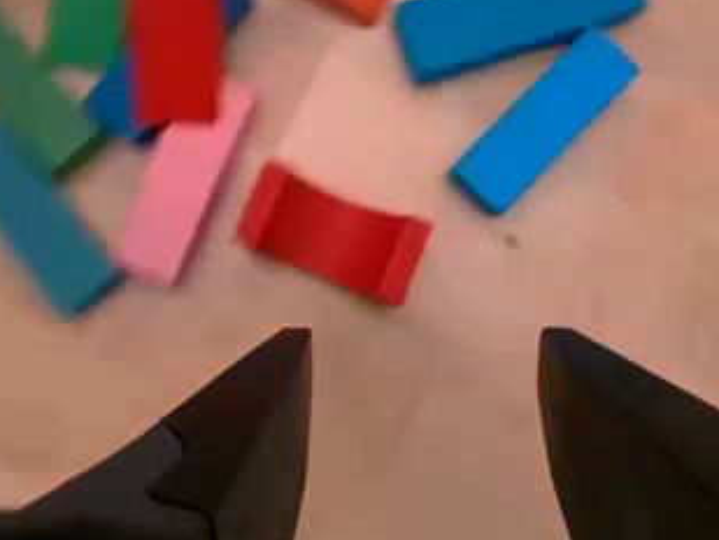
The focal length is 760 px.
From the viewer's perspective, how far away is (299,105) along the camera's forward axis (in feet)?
0.919

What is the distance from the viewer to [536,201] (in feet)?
0.924

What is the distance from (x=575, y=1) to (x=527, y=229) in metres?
0.085

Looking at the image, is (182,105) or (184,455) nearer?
(184,455)

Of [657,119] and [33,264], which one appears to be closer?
[33,264]

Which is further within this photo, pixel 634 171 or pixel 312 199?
pixel 634 171

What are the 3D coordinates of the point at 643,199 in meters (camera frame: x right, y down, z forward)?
(0.107, -0.027, 0.283)

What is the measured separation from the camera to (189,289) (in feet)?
0.904

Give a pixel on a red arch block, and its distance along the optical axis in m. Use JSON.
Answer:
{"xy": [338, 233], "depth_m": 0.264}

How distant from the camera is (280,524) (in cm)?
8.6

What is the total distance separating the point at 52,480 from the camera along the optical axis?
0.271m

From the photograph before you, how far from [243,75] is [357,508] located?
0.164m

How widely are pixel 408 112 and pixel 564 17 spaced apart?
66mm

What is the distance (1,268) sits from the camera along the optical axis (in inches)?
10.76

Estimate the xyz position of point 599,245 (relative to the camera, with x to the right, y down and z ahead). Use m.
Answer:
(0.089, -0.009, 0.282)

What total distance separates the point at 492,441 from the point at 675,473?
214 mm

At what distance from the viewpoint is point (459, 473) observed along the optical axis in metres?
0.277

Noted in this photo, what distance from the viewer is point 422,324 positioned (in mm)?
278
